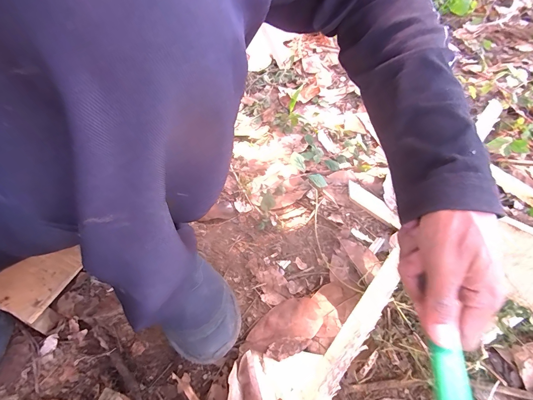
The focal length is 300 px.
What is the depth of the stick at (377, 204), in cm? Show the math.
Edges: (348, 187), (400, 224)
True size: about 12.1 cm
Size in the image = sqrt((400 - 348)^2 + (224 - 187)^2) = 64 px
Distance from the camera = focal length * true size / size in the image = 300 * 12.1 / 64 = 56.7 cm
